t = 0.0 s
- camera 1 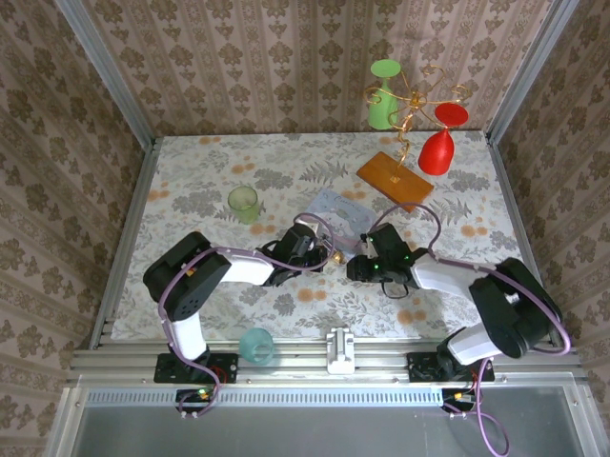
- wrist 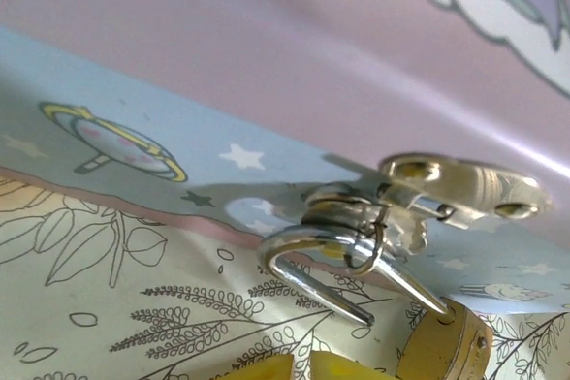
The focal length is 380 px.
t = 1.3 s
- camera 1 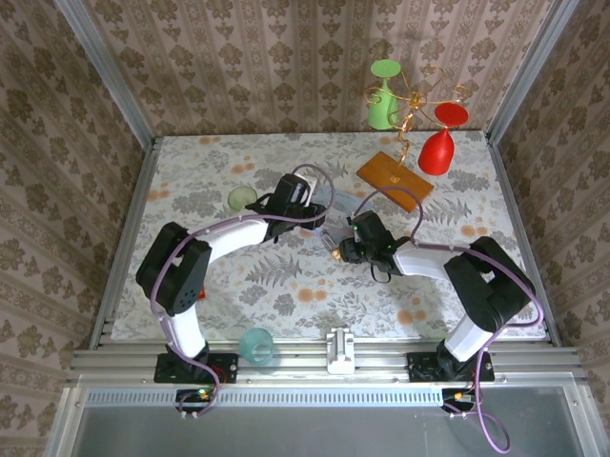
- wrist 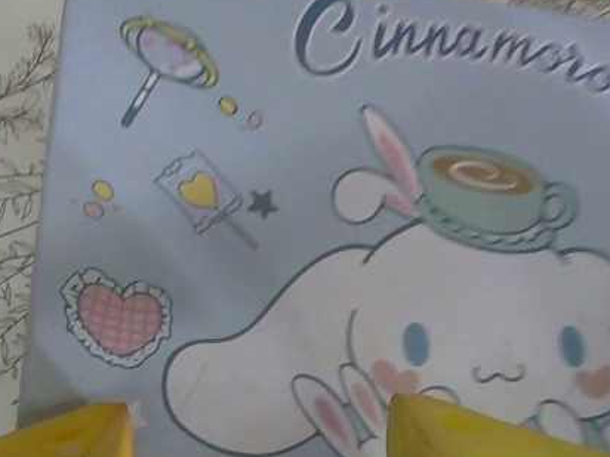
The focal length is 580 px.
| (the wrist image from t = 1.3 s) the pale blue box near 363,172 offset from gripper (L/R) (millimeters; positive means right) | 19 |
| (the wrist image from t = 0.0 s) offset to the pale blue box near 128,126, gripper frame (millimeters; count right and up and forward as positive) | -24, 63, -18 |
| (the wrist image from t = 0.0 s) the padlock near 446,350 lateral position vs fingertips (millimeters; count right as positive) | 39 |
